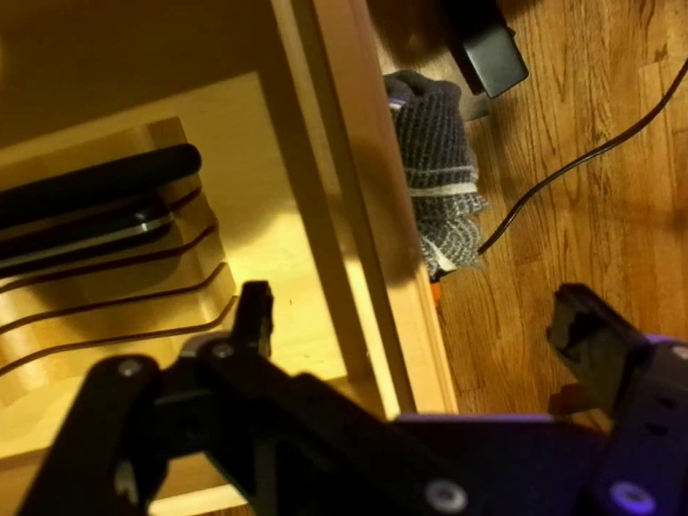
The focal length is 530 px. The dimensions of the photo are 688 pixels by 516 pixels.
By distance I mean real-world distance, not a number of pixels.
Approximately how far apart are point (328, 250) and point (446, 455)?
240 mm

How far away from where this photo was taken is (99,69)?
288 millimetres

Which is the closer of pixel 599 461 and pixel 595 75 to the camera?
pixel 599 461

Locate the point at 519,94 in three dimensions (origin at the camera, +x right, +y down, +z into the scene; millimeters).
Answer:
(341, -320, 1048)

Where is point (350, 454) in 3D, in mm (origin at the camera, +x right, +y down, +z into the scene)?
(1, 29, 79)

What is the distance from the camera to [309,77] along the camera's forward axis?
21.1cm

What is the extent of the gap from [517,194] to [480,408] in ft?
1.71

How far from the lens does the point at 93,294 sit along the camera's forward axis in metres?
0.30

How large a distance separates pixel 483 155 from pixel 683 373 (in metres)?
1.02

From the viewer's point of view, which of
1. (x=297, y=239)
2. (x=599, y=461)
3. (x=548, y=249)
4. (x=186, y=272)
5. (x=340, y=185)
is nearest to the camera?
(x=599, y=461)

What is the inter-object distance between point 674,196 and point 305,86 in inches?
45.18

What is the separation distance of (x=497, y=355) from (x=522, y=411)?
0.553ft

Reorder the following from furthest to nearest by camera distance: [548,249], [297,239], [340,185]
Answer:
[548,249] > [297,239] > [340,185]

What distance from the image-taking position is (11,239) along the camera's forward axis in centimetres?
25.7

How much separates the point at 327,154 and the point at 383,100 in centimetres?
3.3

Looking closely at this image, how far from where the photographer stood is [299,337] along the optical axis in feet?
1.14

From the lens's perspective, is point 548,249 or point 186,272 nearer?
point 186,272

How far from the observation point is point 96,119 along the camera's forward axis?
0.30m

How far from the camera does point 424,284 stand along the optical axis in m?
0.23

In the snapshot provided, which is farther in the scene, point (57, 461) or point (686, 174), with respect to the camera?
point (686, 174)

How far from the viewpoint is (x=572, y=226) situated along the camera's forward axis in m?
1.14

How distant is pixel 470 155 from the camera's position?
0.895 ft

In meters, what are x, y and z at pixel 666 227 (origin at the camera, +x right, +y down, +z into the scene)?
(0.676, -0.064, 1.147)
